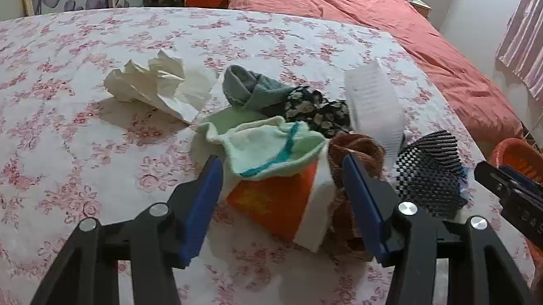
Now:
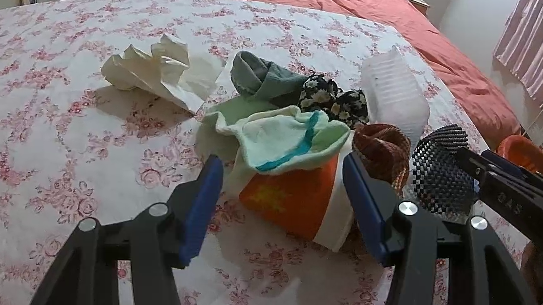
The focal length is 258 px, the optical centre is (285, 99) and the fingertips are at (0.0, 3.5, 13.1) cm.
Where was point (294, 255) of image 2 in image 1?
[277, 254]
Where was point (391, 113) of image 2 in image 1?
[370, 122]
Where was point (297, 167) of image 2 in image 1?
[276, 174]
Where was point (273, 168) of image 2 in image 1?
[254, 175]
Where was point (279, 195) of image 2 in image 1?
[262, 199]
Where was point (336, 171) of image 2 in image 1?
[315, 177]
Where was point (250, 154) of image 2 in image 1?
[236, 162]
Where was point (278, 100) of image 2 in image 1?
[267, 110]
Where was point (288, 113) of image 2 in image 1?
[274, 123]
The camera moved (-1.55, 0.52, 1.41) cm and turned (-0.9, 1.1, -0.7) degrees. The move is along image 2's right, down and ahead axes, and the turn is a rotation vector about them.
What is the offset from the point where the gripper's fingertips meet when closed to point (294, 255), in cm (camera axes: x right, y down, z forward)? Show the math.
Same point in image 1: (277, 254)
Lens distortion: too large to triangulate
Estimated depth ≈ 14.4 cm
Right of the camera ≈ 0.6 cm
Down from the camera ≈ 10.1 cm
From the fingertips = (right, down, depth) − fingertips = (0.6, 10.1, 14.4) − (0.0, 3.5, 13.1) = (0.6, 6.6, 1.3) cm
Would closing now pinch that exact spot? no
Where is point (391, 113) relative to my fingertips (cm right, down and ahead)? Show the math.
Same point in image 1: (370, 122)
Lens distortion: too large to triangulate
Estimated depth ≈ 16.4 cm
Right of the camera ≈ 7.2 cm
Down from the camera ≈ 0.9 cm
From the fingertips = (right, down, depth) − fingertips = (7.2, 0.9, 16.4) − (0.0, 3.5, 13.1) = (7.2, -2.6, 3.3) cm
Would closing now pinch that exact spot? no
